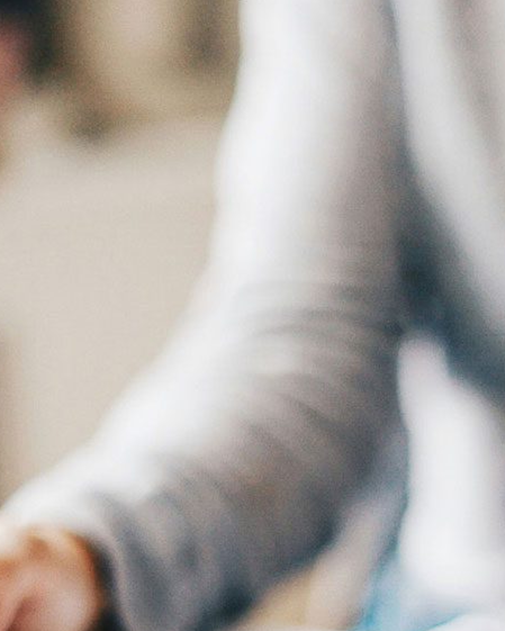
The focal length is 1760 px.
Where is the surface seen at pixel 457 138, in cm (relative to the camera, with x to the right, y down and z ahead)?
(11, -9, 93)

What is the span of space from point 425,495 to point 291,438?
181 mm

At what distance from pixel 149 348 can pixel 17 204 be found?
23cm

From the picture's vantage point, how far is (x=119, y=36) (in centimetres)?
180

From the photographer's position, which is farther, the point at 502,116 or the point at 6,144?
the point at 6,144

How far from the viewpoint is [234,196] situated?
36.8 inches

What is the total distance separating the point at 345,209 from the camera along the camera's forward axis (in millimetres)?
881

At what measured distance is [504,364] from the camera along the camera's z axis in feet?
3.02

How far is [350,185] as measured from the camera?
34.9 inches

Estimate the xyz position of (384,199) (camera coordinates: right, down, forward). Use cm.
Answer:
(7, -6, 91)

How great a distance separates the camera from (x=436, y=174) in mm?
939

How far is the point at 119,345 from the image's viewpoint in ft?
5.85

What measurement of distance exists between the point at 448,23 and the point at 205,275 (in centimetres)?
91

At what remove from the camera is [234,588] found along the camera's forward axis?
2.40ft

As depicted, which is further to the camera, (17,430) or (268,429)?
(17,430)

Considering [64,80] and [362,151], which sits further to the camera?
[64,80]

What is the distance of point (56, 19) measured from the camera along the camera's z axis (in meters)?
1.81

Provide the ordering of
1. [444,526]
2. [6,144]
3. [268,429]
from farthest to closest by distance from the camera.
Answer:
[6,144] > [444,526] > [268,429]

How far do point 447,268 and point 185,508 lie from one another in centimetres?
28

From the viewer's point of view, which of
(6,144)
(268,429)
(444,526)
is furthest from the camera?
(6,144)

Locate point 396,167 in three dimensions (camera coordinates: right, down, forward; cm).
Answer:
(8, -8, 94)

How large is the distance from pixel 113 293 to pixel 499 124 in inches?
34.8

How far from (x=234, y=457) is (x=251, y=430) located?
23mm
